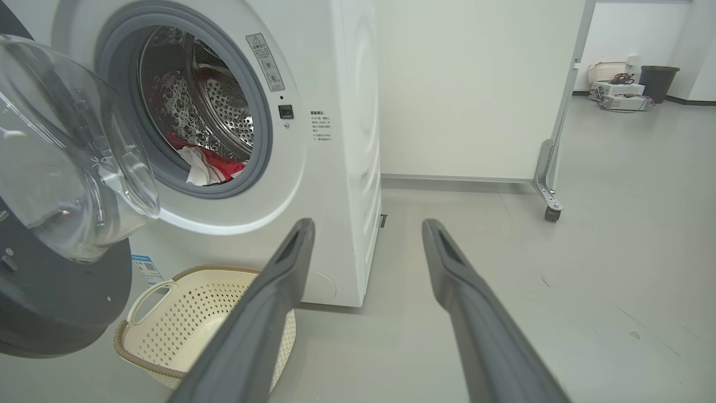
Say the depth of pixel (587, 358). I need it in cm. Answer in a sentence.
Pixel (587, 358) lies at roughly 46 cm from the camera.
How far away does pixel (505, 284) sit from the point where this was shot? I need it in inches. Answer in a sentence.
The range from the camera to pixel (505, 284) is 24 in.
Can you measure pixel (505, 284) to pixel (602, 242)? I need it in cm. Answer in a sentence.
The direct distance between pixel (505, 284) and pixel (602, 242) works out to 33 cm.
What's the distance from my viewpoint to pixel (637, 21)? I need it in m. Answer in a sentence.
The camera is separated from pixel (637, 21) by 1.84 m.
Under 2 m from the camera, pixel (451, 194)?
Yes.
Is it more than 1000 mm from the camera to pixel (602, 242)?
No.
